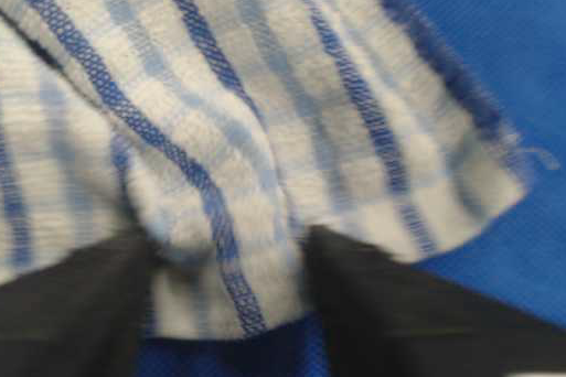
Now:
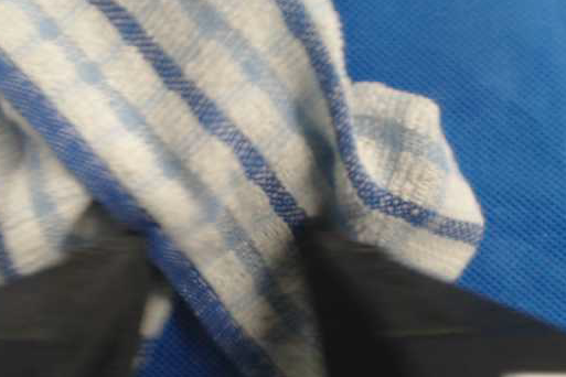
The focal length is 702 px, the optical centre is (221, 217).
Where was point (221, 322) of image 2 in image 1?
moved
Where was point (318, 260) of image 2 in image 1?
on the gripper
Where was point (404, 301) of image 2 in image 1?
on the gripper
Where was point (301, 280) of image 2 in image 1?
on the gripper
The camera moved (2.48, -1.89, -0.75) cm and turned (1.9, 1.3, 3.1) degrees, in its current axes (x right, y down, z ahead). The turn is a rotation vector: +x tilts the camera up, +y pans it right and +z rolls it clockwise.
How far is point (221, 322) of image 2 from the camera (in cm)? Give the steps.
Same point in image 1: it moved, so can't triangulate
Depth: about 13.1 cm
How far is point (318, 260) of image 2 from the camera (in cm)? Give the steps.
Same point in image 1: it moves with the camera, so can't triangulate
Depth: about 11.3 cm
